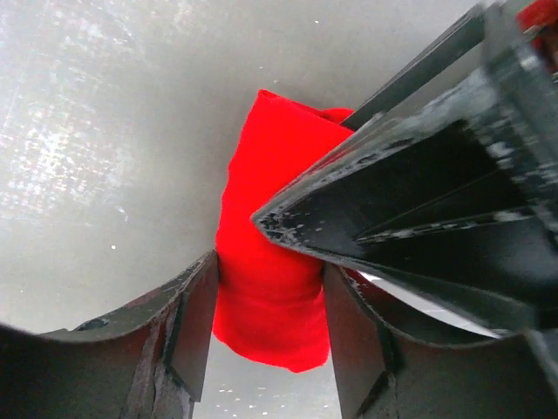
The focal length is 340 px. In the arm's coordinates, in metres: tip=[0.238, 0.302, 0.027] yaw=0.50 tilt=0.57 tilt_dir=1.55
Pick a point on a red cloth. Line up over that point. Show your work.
Red cloth: at (270, 314)
Where the gripper would land: (270, 258)
Error right in the picture ≈ -0.005 m
Error up in the picture ≈ -0.014 m
Picture right, in the arm's axes = (cos(yaw), sin(yaw)) = (cos(0.50), sin(0.50)) = (0.878, 0.479)
Picture up, in the arm's axes = (-sin(yaw), cos(yaw)) = (-0.479, 0.878)
Move = error right × picture right + error up × picture up = -0.005 × (0.878, 0.479) + (-0.014) × (-0.479, 0.878) = (0.002, -0.015) m
Goal = tip + move = (0.238, 0.302) + (0.002, -0.015) = (0.240, 0.287) m
Distance to move = √(0.002² + (-0.015)²) = 0.015 m
Lined up before moving (within 0.02 m)? 0.015 < 0.02, so yes
